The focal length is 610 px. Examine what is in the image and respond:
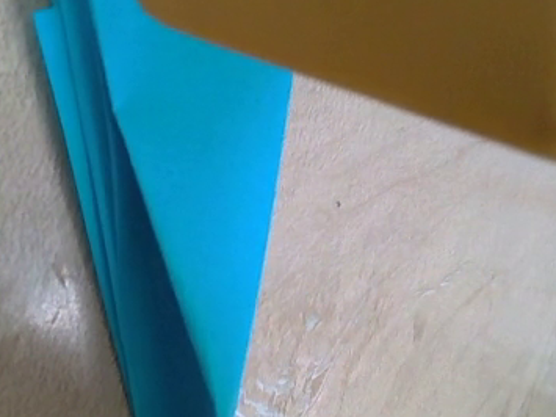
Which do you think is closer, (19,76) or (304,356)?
(19,76)

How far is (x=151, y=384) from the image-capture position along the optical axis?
3.16 inches

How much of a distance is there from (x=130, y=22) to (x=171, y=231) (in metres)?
0.026

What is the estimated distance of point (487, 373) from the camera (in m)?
0.201

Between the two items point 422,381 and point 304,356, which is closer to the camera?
point 304,356

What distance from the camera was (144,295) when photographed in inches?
3.05

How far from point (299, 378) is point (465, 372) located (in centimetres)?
8.9

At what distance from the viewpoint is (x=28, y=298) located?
6.5 cm

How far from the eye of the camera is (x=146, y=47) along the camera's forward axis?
0.235 ft

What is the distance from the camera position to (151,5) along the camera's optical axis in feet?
0.166

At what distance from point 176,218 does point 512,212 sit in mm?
139

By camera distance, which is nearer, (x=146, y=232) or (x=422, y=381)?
(x=146, y=232)

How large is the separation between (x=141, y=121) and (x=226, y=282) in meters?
0.028

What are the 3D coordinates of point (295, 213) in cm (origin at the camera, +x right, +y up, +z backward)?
(0.3, -0.1, -10.3)

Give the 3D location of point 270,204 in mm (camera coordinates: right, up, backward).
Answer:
(-1, 0, -93)

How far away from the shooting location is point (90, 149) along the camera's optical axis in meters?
0.068

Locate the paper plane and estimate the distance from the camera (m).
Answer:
(193, 157), 0.080 m

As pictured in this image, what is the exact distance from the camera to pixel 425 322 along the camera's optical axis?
0.154 meters
